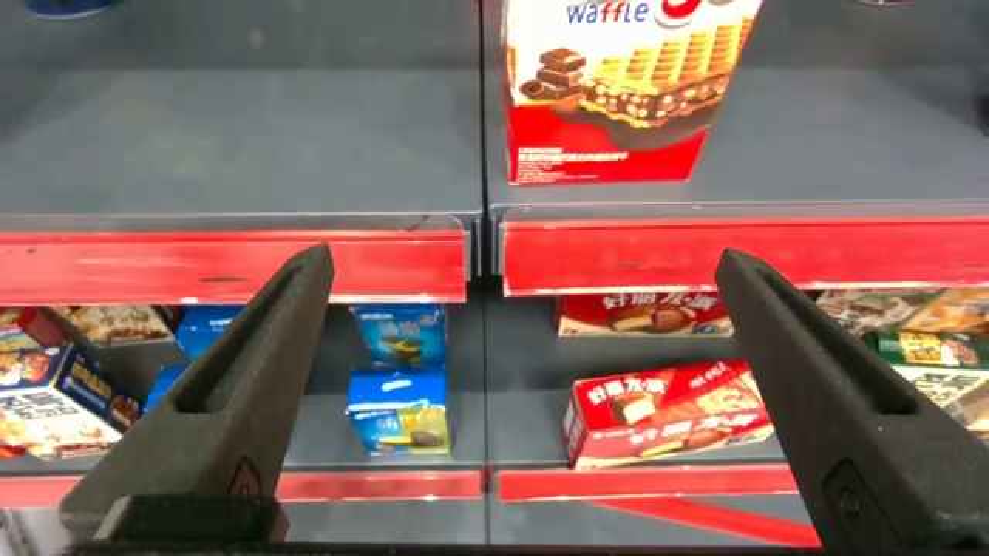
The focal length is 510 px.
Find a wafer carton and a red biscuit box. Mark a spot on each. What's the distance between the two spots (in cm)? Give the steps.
Wafer carton: pixel (620, 67), depth ≈ 21.0 cm
Red biscuit box: pixel (646, 416), depth ≈ 48.8 cm
Offset across the image ≈ 24.2 cm
Depth offset = 48.8 − 21.0 = 27.8 cm
Total distance = √(offset across the image² + depth offset²) = √(24.2² + 27.8²) = 36.9 cm
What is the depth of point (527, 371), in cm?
63.4
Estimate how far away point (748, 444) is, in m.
0.56
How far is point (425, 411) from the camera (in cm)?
48.5
